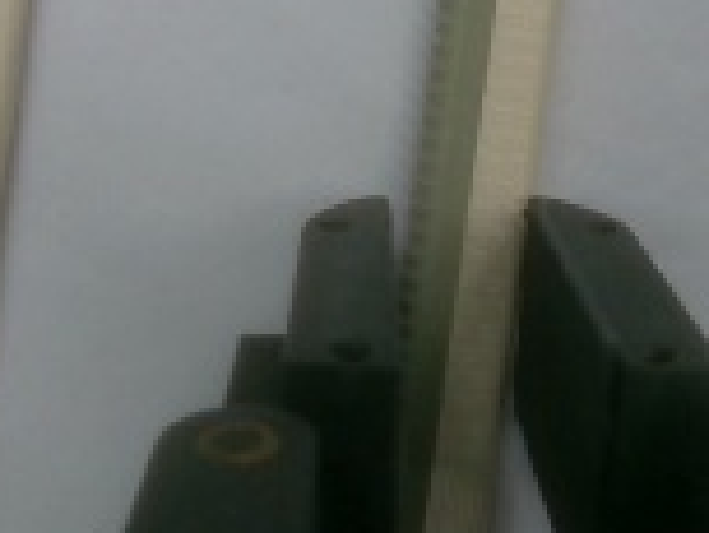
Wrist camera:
Check if the surface at [317, 400] is closer to camera than the surface at [173, 414]. (yes/no) -> Yes.
Compute the depth of the surface at [609, 470] in camera coordinates. -> 0.071 m.
What's the spatial distance between the surface at [609, 470] and the surface at [479, 331]? -> 0.023 m.
What depth does the camera see the surface at [512, 224] at? -> 0.091 m.
Tell me how far into the scene the surface at [655, 159] sits, measured from the camera. -> 0.103 m.
Give the 3D distance separating the surface at [525, 67] and the surface at [655, 159]. -> 0.021 m.
